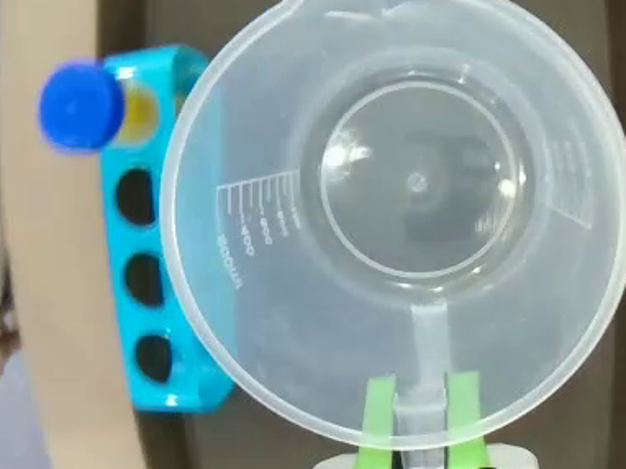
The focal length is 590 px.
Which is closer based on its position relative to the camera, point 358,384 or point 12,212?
point 358,384

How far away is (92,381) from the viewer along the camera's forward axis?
1.165ft

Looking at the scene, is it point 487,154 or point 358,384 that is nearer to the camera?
point 358,384

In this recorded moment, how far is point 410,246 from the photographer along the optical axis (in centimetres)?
20.7

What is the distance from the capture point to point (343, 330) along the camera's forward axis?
15.7 cm

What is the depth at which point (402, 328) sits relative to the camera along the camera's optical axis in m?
0.169

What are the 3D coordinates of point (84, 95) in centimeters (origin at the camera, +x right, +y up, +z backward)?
(-8.6, 5.1, -20.8)

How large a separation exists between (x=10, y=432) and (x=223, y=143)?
169.9 centimetres

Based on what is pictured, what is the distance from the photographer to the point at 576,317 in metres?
0.113

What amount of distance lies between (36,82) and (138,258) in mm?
153

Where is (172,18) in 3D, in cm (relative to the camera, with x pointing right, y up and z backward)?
(-8.0, 12.0, -31.4)

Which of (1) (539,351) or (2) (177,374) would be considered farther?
(2) (177,374)

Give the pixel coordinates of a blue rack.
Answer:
(154,263)

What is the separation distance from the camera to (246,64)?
0.365 ft

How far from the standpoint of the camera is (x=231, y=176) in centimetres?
13.4

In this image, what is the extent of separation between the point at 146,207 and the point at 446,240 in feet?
0.459

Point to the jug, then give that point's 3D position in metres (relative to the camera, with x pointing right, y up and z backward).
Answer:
(415, 177), at (0.035, 0.020, -0.203)

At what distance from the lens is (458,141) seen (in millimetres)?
195

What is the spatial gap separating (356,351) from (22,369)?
5.101 feet
